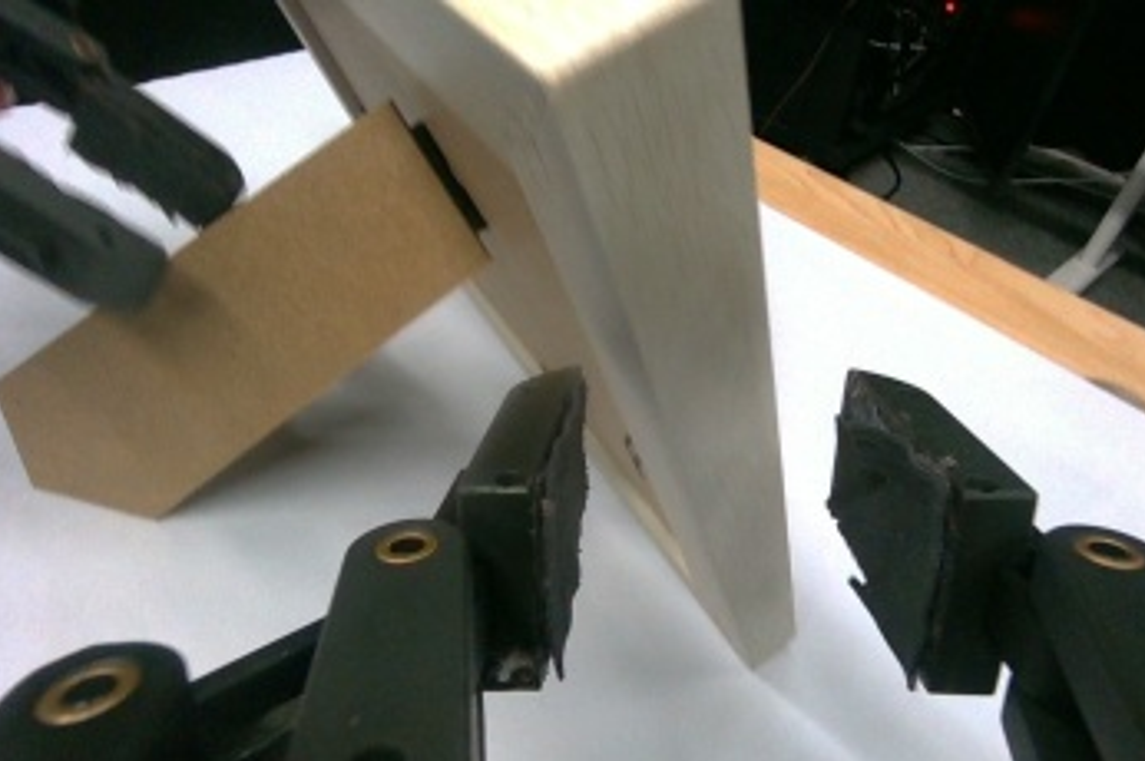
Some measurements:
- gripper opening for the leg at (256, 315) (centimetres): 5
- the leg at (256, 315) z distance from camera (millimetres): 196
